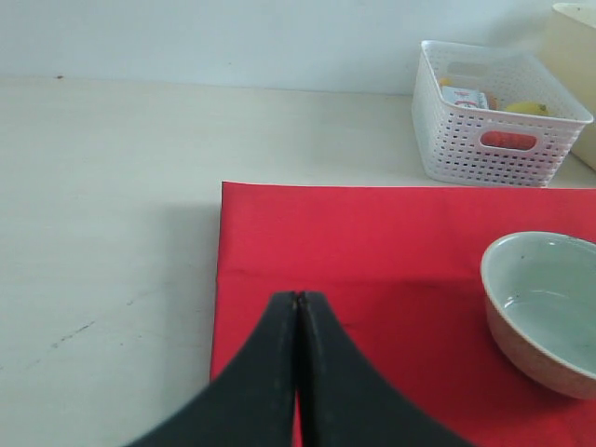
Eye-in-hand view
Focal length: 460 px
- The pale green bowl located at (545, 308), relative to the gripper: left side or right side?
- Right
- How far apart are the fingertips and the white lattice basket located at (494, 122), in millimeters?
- About 389 millimeters
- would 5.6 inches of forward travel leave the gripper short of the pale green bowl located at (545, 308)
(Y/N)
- Y
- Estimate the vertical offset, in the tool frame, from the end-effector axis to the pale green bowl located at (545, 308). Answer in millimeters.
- 121 millimeters down
